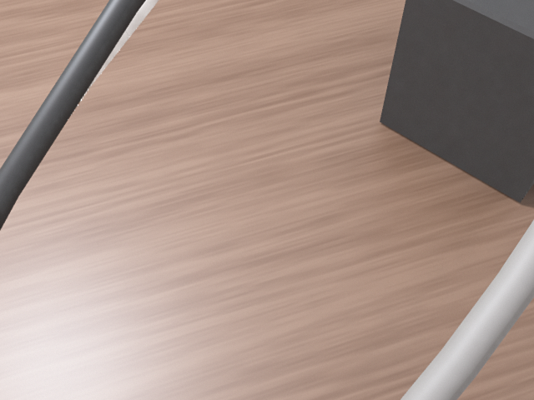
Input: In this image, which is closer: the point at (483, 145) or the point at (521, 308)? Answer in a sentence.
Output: Comparing how far the point at (483, 145) and the point at (521, 308) are from the camera, the nearer is the point at (521, 308).
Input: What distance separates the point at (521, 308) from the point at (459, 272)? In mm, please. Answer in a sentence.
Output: The distance of the point at (521, 308) from the point at (459, 272) is about 199 mm.
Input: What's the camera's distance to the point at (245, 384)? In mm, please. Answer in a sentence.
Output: Looking through the camera, the point at (245, 384) is about 344 mm away.
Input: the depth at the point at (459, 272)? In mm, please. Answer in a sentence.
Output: From where the picture was taken, the point at (459, 272) is about 378 mm away.
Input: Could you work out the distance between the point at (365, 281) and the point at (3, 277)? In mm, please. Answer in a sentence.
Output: The vector from the point at (365, 281) to the point at (3, 277) has a length of 204 mm.
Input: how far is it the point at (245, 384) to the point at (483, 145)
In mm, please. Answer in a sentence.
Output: The point at (245, 384) and the point at (483, 145) are 191 mm apart.
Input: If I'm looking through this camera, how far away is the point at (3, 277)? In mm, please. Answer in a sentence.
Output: The photo places the point at (3, 277) at a depth of 378 mm.
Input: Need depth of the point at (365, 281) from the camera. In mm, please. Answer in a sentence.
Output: In this image, the depth of the point at (365, 281) is roughly 376 mm.
